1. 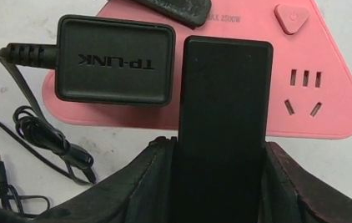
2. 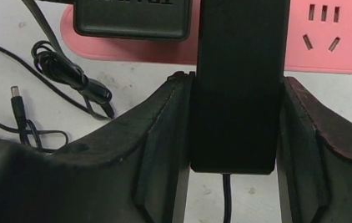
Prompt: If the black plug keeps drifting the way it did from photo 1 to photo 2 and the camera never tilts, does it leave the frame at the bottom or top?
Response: top

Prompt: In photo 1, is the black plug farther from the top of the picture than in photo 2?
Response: yes

